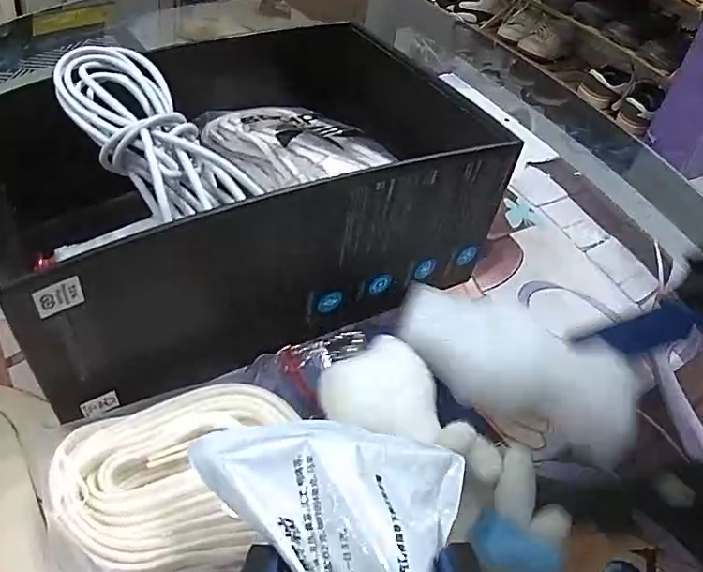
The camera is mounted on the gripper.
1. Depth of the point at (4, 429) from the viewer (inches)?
Its depth is about 6.7 in.
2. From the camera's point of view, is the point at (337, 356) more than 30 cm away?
no
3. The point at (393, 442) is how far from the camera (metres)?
It's about 0.132 m away.
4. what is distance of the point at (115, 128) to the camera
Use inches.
Approximately 7.2 in.
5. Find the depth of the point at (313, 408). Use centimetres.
It's about 19.2 cm away.
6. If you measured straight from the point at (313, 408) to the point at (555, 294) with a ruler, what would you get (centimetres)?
Best guess: 12.9 cm.
